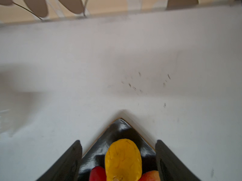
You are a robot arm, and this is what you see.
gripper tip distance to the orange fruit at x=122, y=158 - 0.078 metres.
